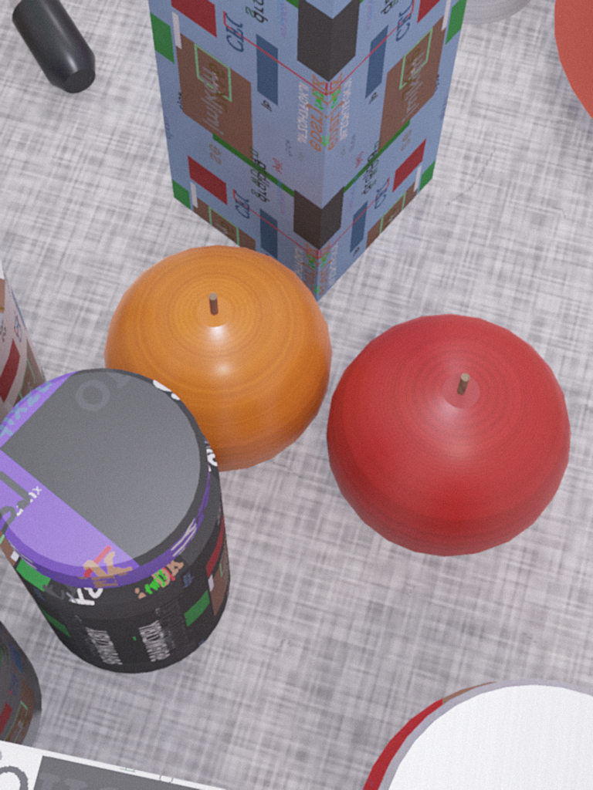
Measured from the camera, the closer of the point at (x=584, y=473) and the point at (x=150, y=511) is the point at (x=150, y=511).
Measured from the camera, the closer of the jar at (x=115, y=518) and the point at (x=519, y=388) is the jar at (x=115, y=518).
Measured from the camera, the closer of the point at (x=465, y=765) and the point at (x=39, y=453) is the point at (x=465, y=765).
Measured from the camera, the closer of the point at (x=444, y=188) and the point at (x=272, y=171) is the point at (x=272, y=171).
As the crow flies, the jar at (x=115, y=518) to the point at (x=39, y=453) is 2.6 cm.
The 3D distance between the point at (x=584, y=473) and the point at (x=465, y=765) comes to 18.9 cm.
